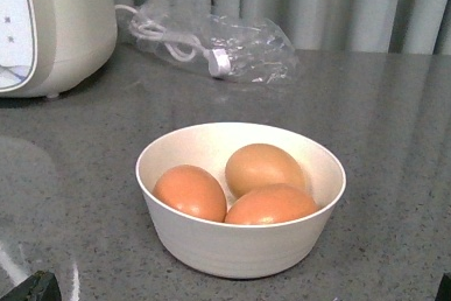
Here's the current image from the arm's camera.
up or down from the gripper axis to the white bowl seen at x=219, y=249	down
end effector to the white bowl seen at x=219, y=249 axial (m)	0.106
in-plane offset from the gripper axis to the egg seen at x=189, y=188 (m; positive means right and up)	-0.015, -0.061
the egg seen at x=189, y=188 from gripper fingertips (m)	0.157
